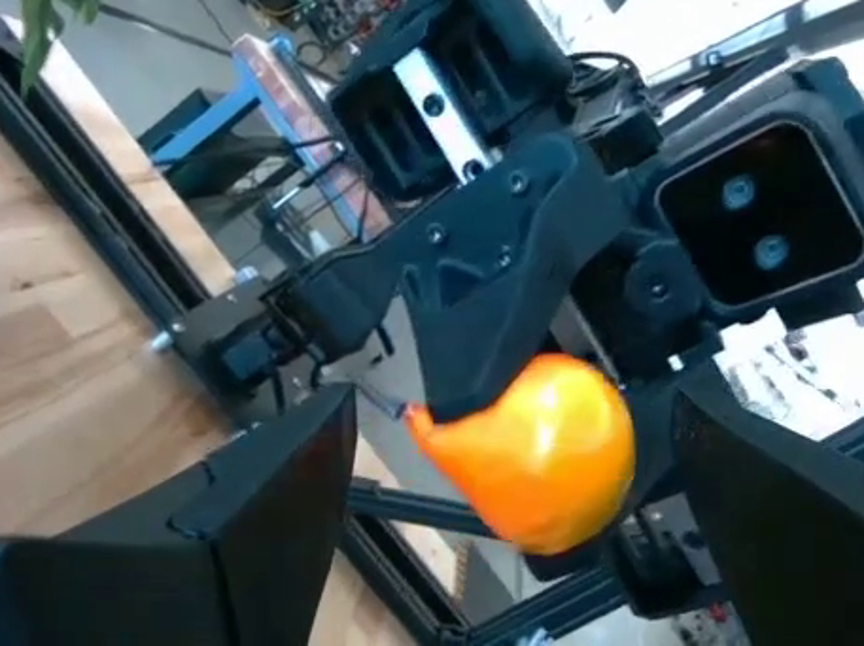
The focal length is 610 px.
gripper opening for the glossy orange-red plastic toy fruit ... 0.032 m
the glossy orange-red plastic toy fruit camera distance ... 0.096 m
